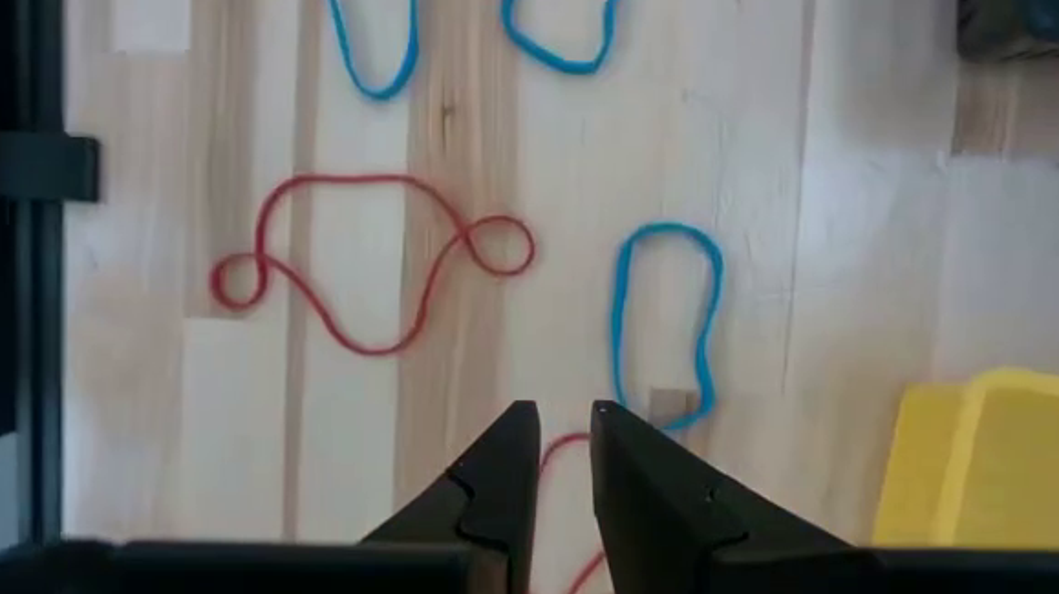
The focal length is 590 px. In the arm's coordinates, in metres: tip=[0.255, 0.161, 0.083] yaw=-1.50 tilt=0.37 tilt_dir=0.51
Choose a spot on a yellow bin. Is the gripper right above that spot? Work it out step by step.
Yellow bin: at (988, 477)
Where the gripper would land: (584, 369)
Error right in the picture ~ 0.118 m
Error up in the picture ~ -0.028 m
Picture right, in the arm's axes = (cos(yaw), sin(yaw)) = (cos(-1.50), sin(-1.50)) = (0.071, -0.997)
Picture up, in the arm's axes = (-sin(yaw), cos(yaw)) = (0.997, 0.071)
Move = error right * picture right + error up * picture up = 0.118 * (0.071, -0.997) + (-0.028) * (0.997, 0.071) = (-0.020, -0.120) m
Goal = tip + move = (0.255, 0.161) + (-0.020, -0.120) = (0.235, 0.041) m
Length of the move = sqrt((-0.020)**2 + (-0.120)**2) = 0.122 m
Lined up (within 0.02 m)? 0.122 >= 0.02, so no
